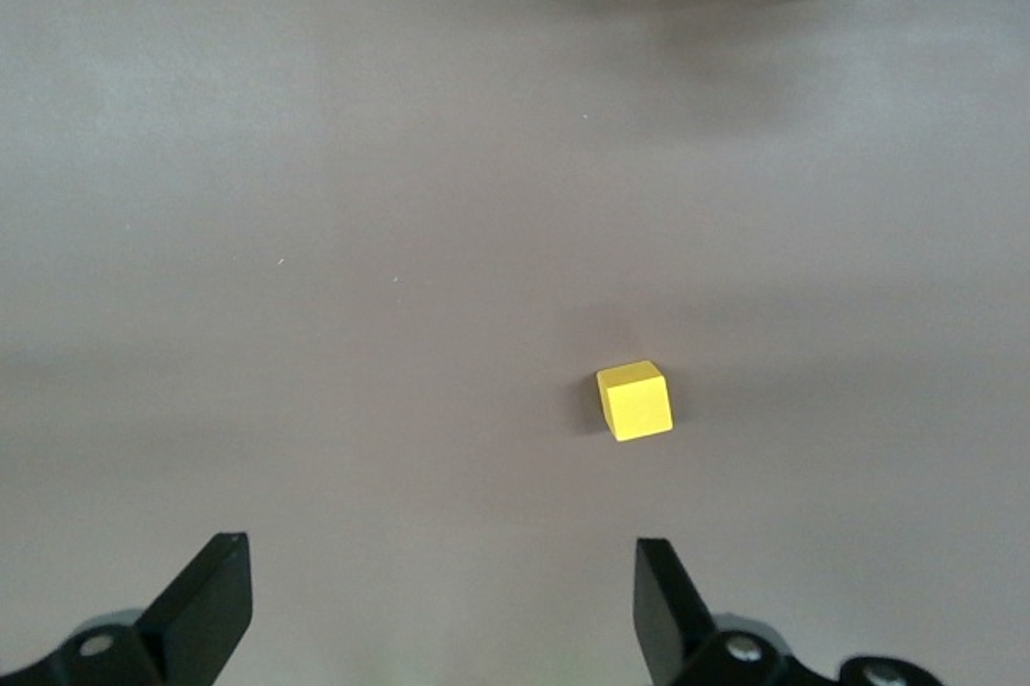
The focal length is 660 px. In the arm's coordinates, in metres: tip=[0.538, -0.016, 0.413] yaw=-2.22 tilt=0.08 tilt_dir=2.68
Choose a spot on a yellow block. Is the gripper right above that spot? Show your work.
Yellow block: at (636, 407)
Where the gripper would land: (467, 290)
Gap right in the image ≈ 0.140 m
Gap up in the image ≈ -0.093 m
Image right, in the arm's axes = (cos(yaw), sin(yaw)) = (cos(-2.22), sin(-2.22)) = (-0.605, -0.797)
Image up, in the arm's axes = (-sin(yaw), cos(yaw)) = (0.797, -0.605)
Move = gap right × image right + gap up × image up = 0.140 × (-0.605, -0.797) + (-0.093) × (0.797, -0.605) = (-0.159, -0.055) m
Goal = tip + move = (0.538, -0.016) + (-0.159, -0.055) = (0.379, -0.071) m
Length of the move = √((-0.159)² + (-0.055)²) = 0.168 m
Lined up (within 0.02 m)? 0.168 ≥ 0.02, so no
